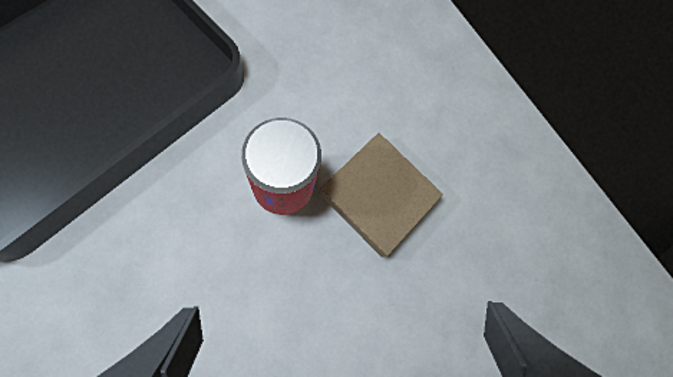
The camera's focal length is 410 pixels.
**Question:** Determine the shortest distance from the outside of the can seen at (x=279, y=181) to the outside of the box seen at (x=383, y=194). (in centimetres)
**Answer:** 0.6 cm.

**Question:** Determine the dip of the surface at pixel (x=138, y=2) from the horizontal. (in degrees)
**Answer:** 0°.

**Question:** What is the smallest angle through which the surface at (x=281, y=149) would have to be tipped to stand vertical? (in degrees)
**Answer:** 90°.

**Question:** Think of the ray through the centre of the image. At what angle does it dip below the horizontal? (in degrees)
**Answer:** 76°.

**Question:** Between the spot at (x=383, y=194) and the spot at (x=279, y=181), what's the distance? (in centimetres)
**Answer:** 14.4 cm.

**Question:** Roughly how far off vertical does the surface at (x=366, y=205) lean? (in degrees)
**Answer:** 90°.

